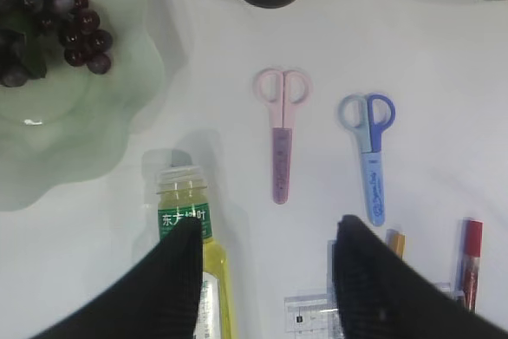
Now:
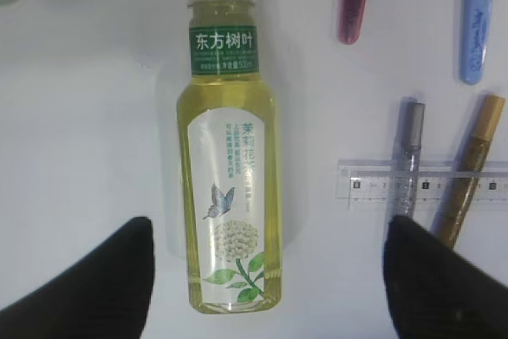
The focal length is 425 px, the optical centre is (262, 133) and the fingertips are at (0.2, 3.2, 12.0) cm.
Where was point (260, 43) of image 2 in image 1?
[212, 214]
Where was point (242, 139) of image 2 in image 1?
[199, 294]
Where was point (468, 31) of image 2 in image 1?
[368, 186]
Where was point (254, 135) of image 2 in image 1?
[209, 290]
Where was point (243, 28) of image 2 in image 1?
[198, 206]
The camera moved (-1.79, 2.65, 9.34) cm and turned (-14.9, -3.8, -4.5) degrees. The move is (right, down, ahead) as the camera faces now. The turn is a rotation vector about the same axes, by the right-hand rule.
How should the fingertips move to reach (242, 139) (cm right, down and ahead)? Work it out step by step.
In image 1: (199, 294)
Lens distortion: small
With the camera's turn undone = (199, 294) rotated by (14.9, 3.8, 4.5) degrees = (223, 172)
Shift in y = 172 - 139 = 33 px
Pixels from centre = 172 - 133 = 39 px
Depth = (focal length * move down - pixels from centre * move ahead) / shift = (425 * 2.65 - 39 * 9.34) / 33 = (1126.25 - 364.26) / 33 = 761.99 / 33 = 23.1 cm
Right of the camera = (x - centre x) * depth / focal length = (242 - 262) * 23.1 / 425 = -1.1 cm
Down from the camera = (y - centre y) * depth / focal length = (139 - 133) * 23.1 / 425 = 0.3 cm
Offset = (right, down, depth) - fingertips = (-1.1, 0.3, 23.1) - (0.2, 3.2, 12.0) = (-1.3, -2.9, 11.1) cm
Between the fingers? no
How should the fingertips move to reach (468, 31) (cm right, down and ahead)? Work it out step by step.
In image 1: (368, 186)
Lens distortion: small
With the camera's turn undone = (368, 186) rotated by (14.9, 3.8, 4.5) degrees = (398, 84)
Shift in x = 398 - 468 = -70 px
Pixels from centre = 398 - 262 = 136 px
Depth = (focal length * move right - pixels from centre * move ahead) / shift = (425 * (-1.79) - 136 * 9.34) / (-70) = (-760.75 - 1270.24) / (-70) = -2030.99 / (-70) = 29.0 cm
Right of the camera: about 13.9 cm
Down from the camera: about -6.9 cm
Offset = (right, down, depth) - fingertips = (13.9, -6.9, 29.0) - (0.2, 3.2, 12.0) = (13.7, -10.1, 17.0) cm
Between the fingers? no
